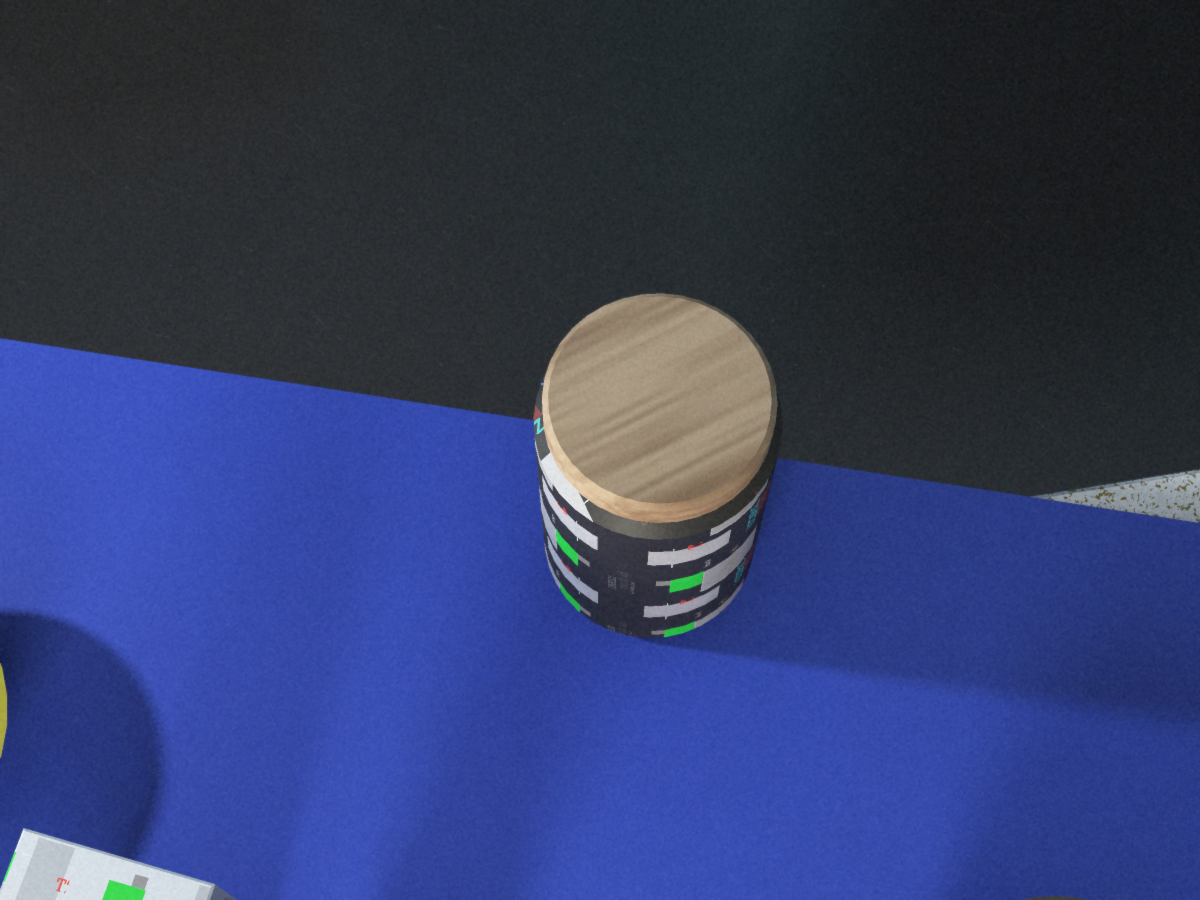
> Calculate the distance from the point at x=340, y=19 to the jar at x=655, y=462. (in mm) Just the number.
1183
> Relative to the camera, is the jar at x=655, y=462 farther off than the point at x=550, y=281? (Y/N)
N.
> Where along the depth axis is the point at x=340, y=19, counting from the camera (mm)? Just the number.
1679
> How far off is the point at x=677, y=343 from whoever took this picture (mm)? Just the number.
603
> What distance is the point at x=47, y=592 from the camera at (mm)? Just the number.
727
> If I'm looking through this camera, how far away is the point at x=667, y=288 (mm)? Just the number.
1586
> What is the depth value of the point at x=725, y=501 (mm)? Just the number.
596
